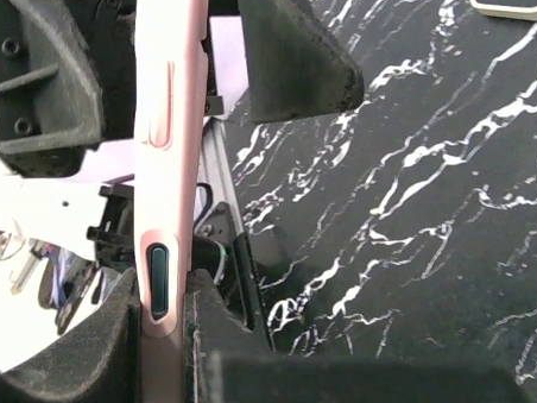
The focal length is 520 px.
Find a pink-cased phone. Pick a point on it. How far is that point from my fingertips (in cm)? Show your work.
Where the fingertips would meet: pixel (166, 279), depth: about 14.9 cm
Pink-cased phone: pixel (176, 165), depth: about 10.7 cm
Forward = object depth - fingertip depth = 10.7 - 14.9 = -4.2 cm
Right of the fingertips: about 0.4 cm
Down from the fingertips: about -2.8 cm
Total distance = sqrt(forward^2 + right^2 + down^2) = sqrt((-4.2)^2 + 0.4^2 + (-2.8)^2) = 5.1 cm
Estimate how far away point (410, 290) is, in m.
0.335
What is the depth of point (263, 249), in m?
0.512
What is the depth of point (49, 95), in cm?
17.5
